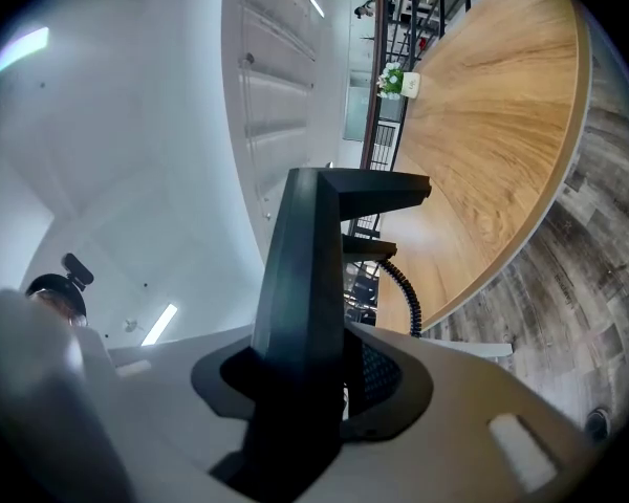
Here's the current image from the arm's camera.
Q1. please estimate depth for the point at (315,163)
A: 6.48m B: 1.96m C: 11.79m D: 3.56m
A1. A

Q2. What is the Euclidean distance between the point at (315,163) and the point at (443,176)?
A: 3.29m B: 7.18m
A2. B

Q3. Please tell me the depth of the point at (224,205) as seen from the camera.
A: 2.01m B: 1.25m C: 3.24m D: 5.21m
A3. A

Q4. Which sits in front relative to the camera, the point at (443,176) or the point at (231,191)?
A: the point at (231,191) B: the point at (443,176)
A4. B

Q5. Which of the point at (233,196) or the point at (221,147) is the shorter distance from the camera?
A: the point at (221,147) B: the point at (233,196)
A5. A

